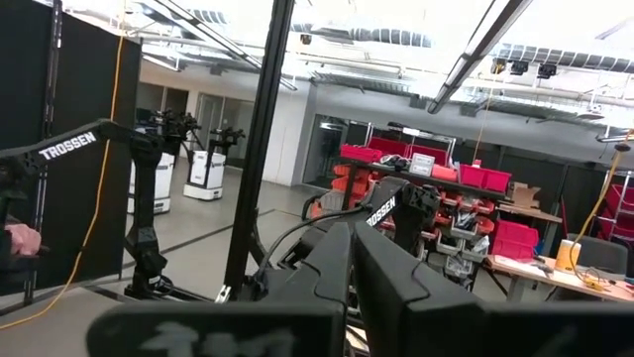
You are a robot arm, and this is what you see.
Operator: How much more depth does the point at (153, 30) have than the point at (91, 182)?
Robot: Roughly 258 cm.
Operator: Need to know if the point at (43, 302) is further from the camera than the point at (392, 106).
Robot: No.
Operator: Give me the range from the camera to the point at (241, 53).
Robot: Roughly 473 cm.
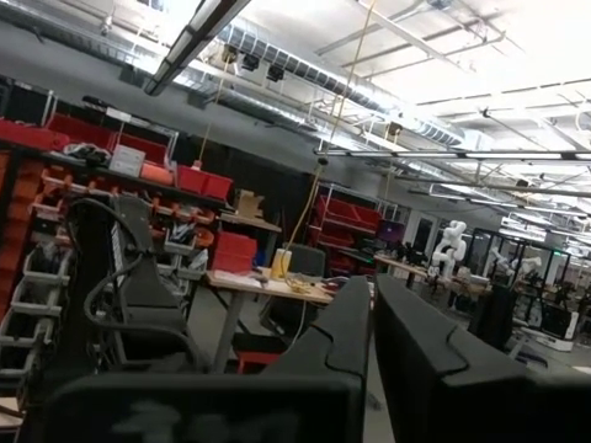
Operator: How much more depth does the point at (365, 254) have than the point at (27, 193)?
Robot: Roughly 249 cm.
Operator: Need to know if the point at (336, 251) is further from the camera than the point at (250, 321).
Robot: Yes.
Operator: Give me the range from the camera to the point at (438, 117).
Robot: Roughly 488 cm.
